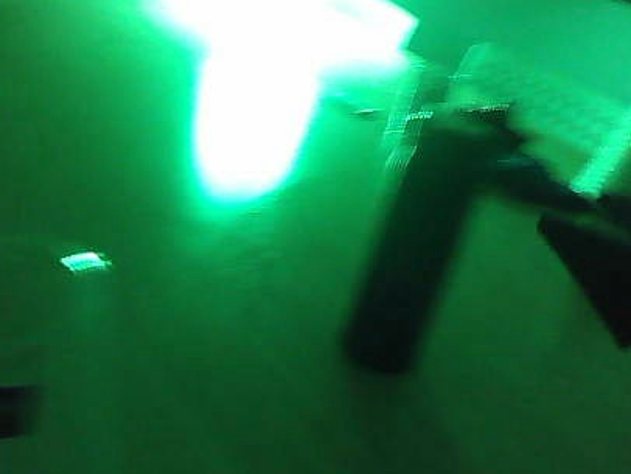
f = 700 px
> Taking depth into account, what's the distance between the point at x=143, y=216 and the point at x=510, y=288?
38.1 centimeters
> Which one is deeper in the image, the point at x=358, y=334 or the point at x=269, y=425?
the point at x=358, y=334
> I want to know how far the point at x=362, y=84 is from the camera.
128.1 centimeters
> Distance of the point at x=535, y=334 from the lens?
66.8 centimeters
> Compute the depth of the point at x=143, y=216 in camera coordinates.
69.1 centimeters
